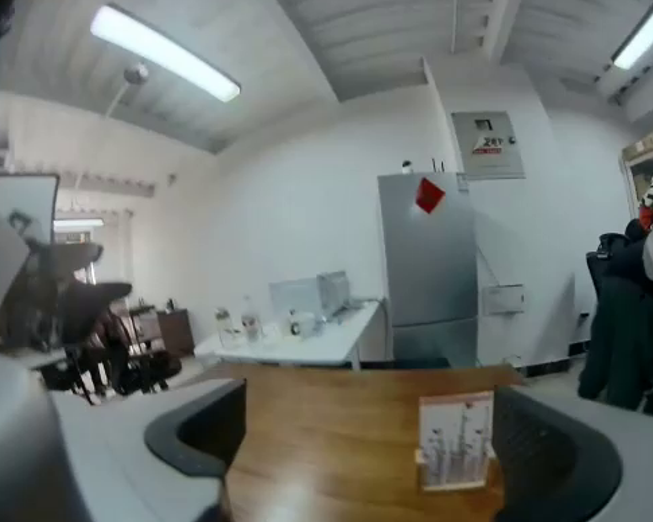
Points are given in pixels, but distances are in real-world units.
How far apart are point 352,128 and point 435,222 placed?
1346 mm

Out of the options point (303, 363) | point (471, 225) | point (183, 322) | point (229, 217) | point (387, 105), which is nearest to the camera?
point (303, 363)

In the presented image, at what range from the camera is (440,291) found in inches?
37.79

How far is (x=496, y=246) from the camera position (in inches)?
44.06

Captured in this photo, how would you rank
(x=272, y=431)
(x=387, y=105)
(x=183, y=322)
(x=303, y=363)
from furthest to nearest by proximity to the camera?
(x=183, y=322), (x=387, y=105), (x=303, y=363), (x=272, y=431)

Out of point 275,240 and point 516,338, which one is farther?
point 275,240

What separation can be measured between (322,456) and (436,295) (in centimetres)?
94.9

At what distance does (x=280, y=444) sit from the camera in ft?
0.945

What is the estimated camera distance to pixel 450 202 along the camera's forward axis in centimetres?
95.9

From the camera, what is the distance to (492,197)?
1.130 meters

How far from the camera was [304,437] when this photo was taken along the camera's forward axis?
0.298 m

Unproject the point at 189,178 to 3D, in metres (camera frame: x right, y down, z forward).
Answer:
(-2.033, -1.243, 2.746)

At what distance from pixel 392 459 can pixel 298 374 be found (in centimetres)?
39.9

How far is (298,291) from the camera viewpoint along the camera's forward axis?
101.5 centimetres

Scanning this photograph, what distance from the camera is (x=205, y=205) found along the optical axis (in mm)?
2549

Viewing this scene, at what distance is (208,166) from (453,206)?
116.58 inches

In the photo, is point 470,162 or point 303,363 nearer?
point 303,363

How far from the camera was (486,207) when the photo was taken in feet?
3.764

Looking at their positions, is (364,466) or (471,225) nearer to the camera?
(364,466)

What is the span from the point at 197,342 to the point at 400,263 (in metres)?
3.146

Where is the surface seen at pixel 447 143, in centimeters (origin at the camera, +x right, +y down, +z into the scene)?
(91.0, -97.0, 134.3)

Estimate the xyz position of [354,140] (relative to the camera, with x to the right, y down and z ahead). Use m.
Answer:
(0.226, -1.107, 1.746)

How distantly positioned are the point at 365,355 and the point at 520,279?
53.03 inches
